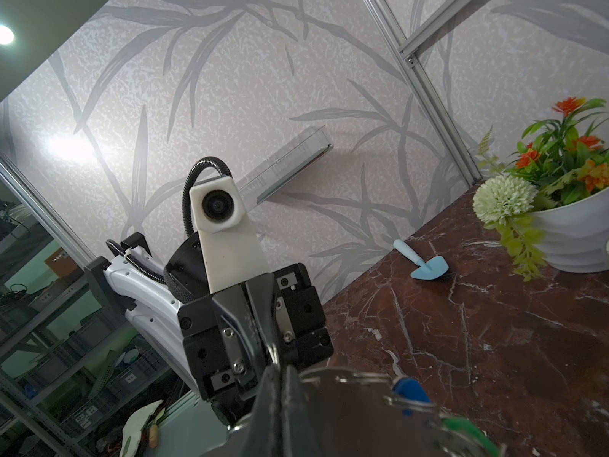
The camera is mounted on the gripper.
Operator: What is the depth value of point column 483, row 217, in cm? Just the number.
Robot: 39.0
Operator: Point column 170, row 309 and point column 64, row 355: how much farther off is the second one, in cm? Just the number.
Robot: 149.8
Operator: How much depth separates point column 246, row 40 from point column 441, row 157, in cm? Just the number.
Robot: 13.7
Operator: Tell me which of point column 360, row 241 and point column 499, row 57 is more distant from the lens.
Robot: point column 360, row 241
